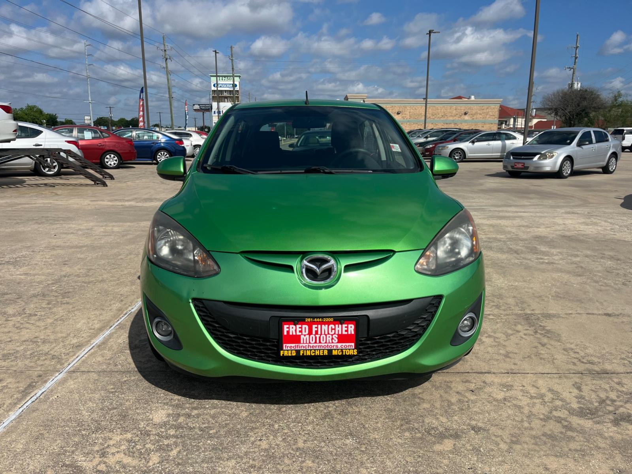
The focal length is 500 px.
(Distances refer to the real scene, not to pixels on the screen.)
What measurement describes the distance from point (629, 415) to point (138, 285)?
3669 millimetres

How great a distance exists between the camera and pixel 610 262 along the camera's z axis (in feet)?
17.2

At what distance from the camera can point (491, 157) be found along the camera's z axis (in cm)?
2211

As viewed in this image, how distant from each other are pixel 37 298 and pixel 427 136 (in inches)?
1077

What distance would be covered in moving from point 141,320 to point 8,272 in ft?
6.73

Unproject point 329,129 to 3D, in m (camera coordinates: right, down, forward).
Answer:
(0.10, -0.79, 3.69)

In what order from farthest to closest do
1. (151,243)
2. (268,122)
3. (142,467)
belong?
(268,122) > (151,243) > (142,467)

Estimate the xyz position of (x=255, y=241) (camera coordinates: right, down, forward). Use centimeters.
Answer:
(-28, 2, 227)

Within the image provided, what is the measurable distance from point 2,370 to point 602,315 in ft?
13.3

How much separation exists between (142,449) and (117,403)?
42 centimetres

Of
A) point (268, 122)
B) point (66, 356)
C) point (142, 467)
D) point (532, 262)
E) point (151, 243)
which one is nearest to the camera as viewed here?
point (142, 467)

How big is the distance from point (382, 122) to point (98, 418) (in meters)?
2.80

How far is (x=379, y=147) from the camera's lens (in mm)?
3652

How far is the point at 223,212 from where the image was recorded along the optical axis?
8.26ft

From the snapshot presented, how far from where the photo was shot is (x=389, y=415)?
7.96 feet

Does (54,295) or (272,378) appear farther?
(54,295)

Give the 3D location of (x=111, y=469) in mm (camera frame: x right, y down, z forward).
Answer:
(-833, 948, 2033)

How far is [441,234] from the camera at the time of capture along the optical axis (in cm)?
245

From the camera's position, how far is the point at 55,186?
11.9m

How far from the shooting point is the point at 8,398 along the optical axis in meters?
2.54

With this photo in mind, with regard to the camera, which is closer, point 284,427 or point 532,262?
point 284,427

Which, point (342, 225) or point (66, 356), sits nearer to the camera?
point (342, 225)

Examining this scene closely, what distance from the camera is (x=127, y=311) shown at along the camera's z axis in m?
3.77
